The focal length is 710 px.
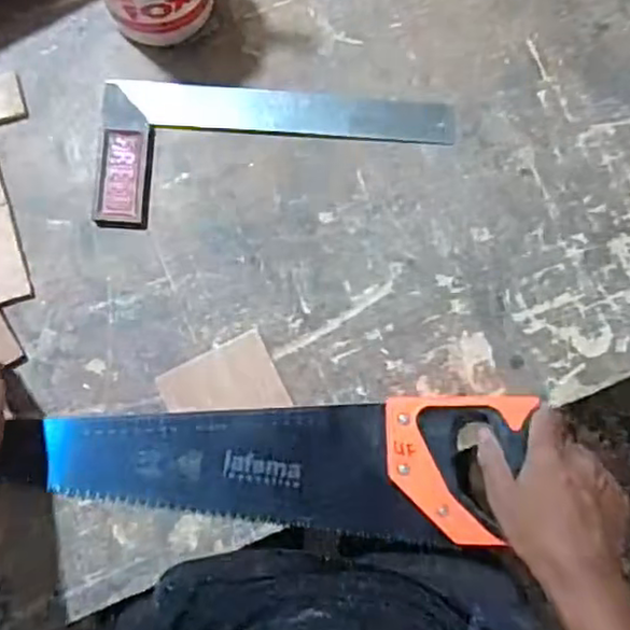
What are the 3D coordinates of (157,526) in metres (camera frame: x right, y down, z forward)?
(-0.127, 0.165, 0.583)

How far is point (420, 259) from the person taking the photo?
60.7 cm

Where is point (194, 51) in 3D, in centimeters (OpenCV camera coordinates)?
(-10.6, -23.1, 58.9)

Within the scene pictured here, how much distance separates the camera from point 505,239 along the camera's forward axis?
0.614 m

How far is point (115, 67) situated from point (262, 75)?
12.7cm

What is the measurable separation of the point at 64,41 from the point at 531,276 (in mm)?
453

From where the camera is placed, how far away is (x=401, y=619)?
1.551 ft

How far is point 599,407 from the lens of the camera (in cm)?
142.2

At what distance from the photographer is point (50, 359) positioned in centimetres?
58.0

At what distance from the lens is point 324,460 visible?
23.25 inches

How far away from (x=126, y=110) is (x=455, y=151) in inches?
11.23

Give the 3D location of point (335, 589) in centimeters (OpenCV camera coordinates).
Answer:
(1.2, 18.0, 50.3)

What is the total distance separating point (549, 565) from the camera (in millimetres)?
533

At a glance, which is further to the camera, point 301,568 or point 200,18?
point 200,18

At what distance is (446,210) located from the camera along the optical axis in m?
0.610

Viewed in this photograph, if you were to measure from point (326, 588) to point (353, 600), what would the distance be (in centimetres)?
2.2

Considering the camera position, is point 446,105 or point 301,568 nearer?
point 301,568

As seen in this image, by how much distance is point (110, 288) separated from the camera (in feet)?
1.919

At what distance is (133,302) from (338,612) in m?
0.280

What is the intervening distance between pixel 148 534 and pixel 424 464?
227mm

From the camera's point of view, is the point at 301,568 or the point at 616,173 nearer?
the point at 301,568
